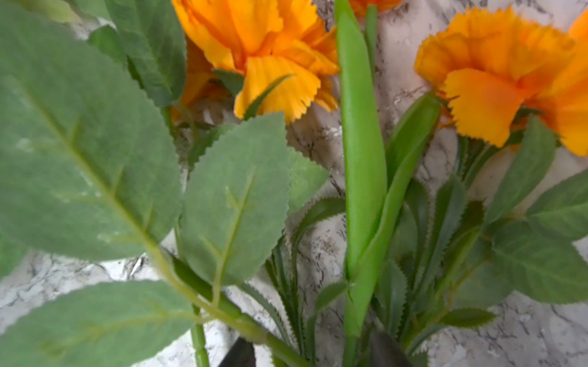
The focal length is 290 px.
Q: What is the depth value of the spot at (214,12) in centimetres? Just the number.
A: 9.0
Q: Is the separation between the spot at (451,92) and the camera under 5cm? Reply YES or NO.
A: NO
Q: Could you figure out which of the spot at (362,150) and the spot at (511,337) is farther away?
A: spot at (511,337)
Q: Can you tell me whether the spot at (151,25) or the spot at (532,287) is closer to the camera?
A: spot at (151,25)
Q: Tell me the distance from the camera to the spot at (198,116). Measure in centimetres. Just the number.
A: 12.3
